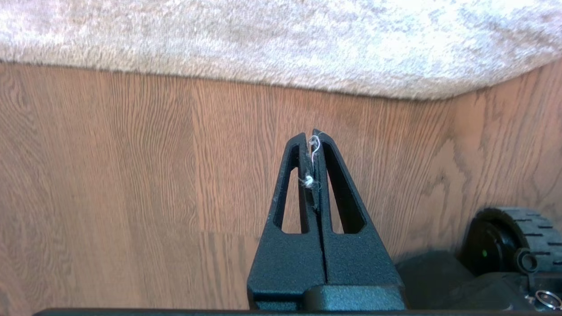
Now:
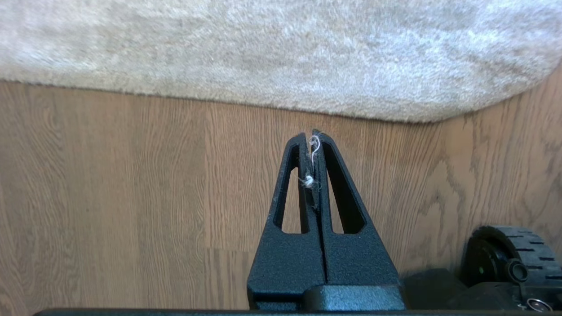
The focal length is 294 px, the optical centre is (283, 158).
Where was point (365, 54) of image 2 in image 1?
[369, 22]
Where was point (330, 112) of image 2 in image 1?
[329, 89]
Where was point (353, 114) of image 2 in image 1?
[355, 91]
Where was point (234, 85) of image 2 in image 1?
[221, 59]
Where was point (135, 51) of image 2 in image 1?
[106, 21]
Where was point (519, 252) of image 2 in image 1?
[527, 238]
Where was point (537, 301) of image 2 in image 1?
[546, 293]
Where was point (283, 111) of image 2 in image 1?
[277, 88]
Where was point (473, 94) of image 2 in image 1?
[490, 68]
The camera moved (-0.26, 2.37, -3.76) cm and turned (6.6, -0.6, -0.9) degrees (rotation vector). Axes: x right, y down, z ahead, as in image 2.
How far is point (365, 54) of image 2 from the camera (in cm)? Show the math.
Match in image 1: (369, 22)
Lens distortion: small
Without the rotation = (369, 22) rotated by (-6.6, 0.6, 0.9) degrees = (370, 62)
Parallax in y = 62 - 54 = 8 px, too small to triangulate
Depth ≈ 42.8 cm
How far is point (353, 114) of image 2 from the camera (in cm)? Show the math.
Match in image 1: (355, 91)
Lens distortion: small
Without the rotation = (355, 91) rotated by (-6.6, 0.6, 0.9) degrees = (358, 127)
Parallax in y = 127 - 114 = 13 px
Pixels from centre = 127 - 158 = -31 px
Depth = (focal length * move down - pixels from centre * move ahead) / parallax = (294 * 2.37 - (-31) * (-3.76)) / 13 = (696.78 - 116.56) / 13 = 580.22 / 13 = 44.6 cm
